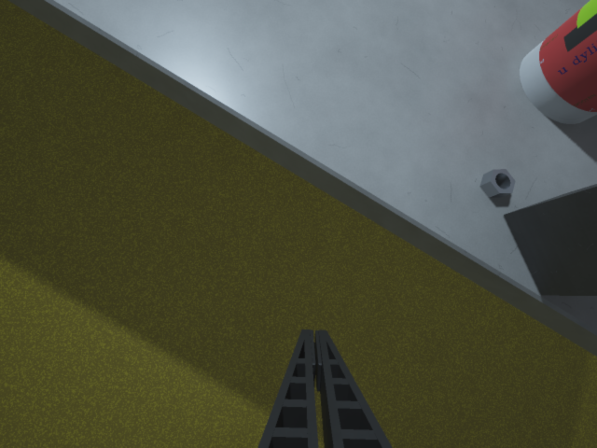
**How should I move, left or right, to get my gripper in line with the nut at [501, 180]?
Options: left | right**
right

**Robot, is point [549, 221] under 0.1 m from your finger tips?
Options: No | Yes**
No

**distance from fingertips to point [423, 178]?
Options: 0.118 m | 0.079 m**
0.118 m

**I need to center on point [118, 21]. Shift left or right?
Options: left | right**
left

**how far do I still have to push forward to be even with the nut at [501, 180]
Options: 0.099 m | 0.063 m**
0.063 m

